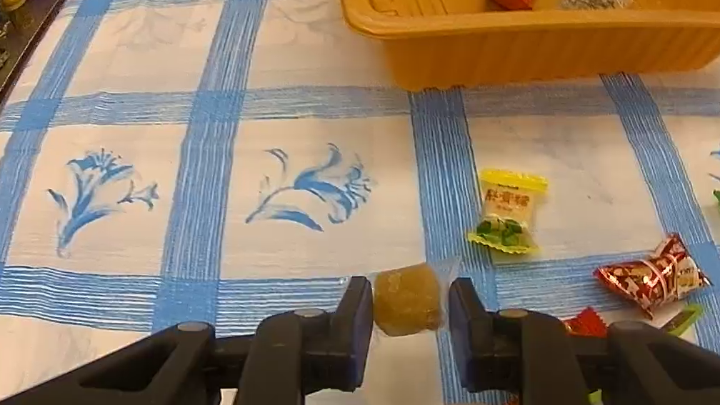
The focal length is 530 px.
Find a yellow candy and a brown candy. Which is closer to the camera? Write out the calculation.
Yellow candy: pixel (506, 216), depth ≈ 22.9 cm
Brown candy: pixel (406, 303), depth ≈ 13.7 cm
Depths: 13.7 < 22.9
Closer: brown candy
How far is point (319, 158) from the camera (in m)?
0.256
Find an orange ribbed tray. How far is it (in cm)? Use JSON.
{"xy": [570, 58], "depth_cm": 28.1}
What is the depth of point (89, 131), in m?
0.257
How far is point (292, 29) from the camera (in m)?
0.316
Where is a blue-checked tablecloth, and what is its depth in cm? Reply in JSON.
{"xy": [140, 108], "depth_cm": 26.9}
